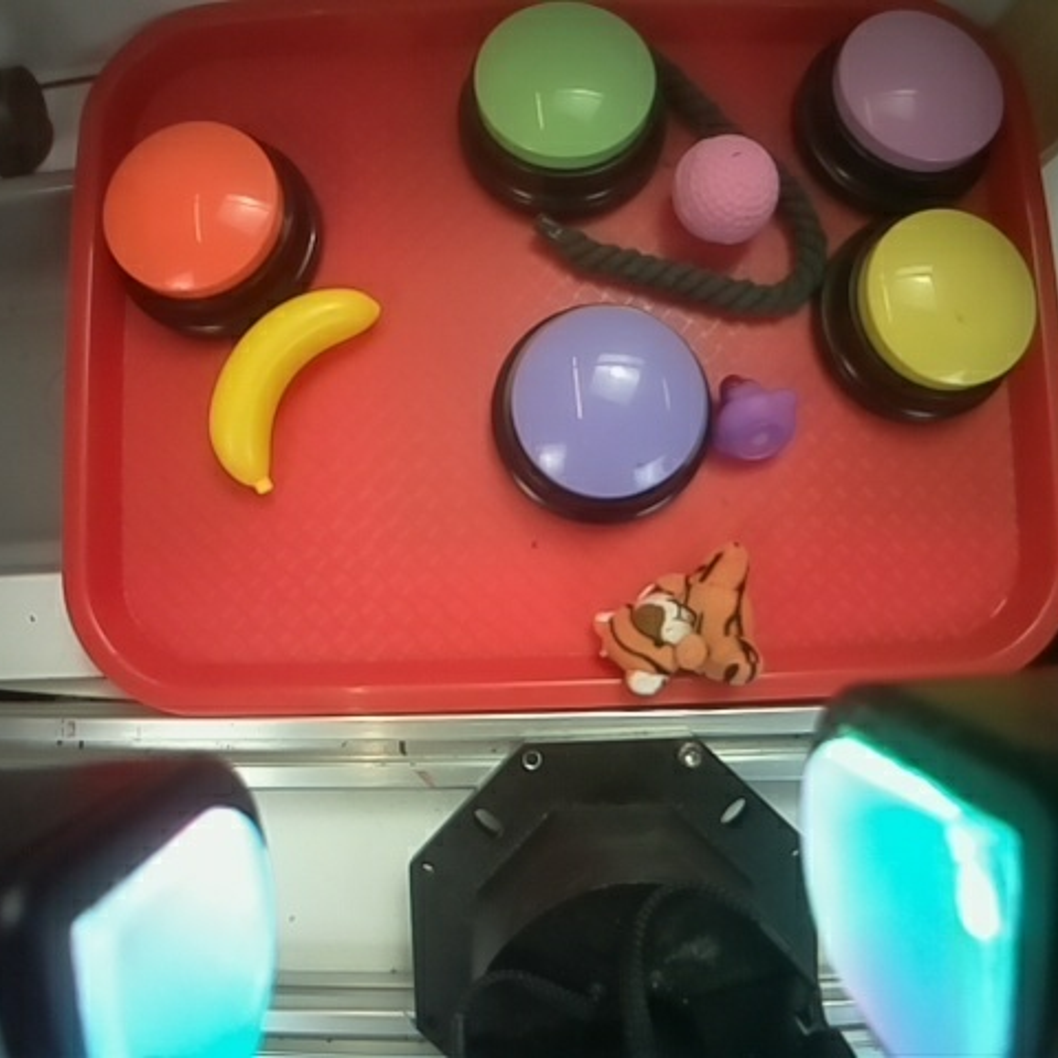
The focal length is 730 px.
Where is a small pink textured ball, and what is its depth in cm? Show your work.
Location: (724, 184)
Opposite edges: (726, 135), (726, 243)
Apparent size = 243 - 135 = 108 px
Physical size ≈ 3.9 cm
Depth = focal length × physical size / apparent size = 730 × 3.9 / 108 = 26.4 cm
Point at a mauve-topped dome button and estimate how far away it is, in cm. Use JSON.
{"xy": [915, 95], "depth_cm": 27.2}
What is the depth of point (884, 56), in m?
0.27
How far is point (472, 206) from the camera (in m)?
0.30
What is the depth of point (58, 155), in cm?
31.3
